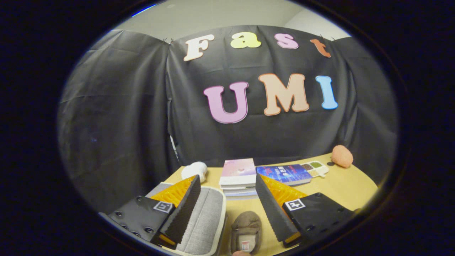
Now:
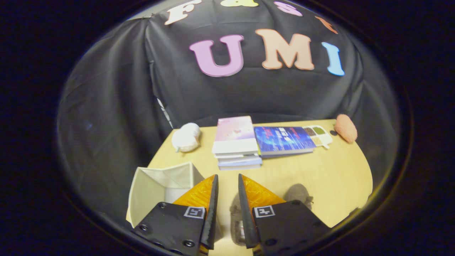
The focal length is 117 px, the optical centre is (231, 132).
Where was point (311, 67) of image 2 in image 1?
[306, 107]
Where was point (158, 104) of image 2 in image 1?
[170, 141]
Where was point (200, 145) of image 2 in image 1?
[206, 180]
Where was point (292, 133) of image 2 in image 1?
[290, 169]
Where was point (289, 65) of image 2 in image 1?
[287, 109]
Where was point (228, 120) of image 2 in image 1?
[233, 161]
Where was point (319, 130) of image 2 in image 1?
[316, 164]
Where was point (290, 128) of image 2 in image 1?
[288, 166]
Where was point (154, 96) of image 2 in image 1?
[168, 134]
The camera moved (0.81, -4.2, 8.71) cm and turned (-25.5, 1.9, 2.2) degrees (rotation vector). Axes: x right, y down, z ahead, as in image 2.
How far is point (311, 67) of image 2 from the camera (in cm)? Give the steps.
Same point in image 1: (306, 107)
Lens distortion: too large to triangulate
Depth by eye ≈ 50.1 cm
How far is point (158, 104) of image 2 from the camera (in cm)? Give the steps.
Same point in image 1: (170, 141)
Lens distortion: too large to triangulate
Depth by eye ≈ 75.2 cm
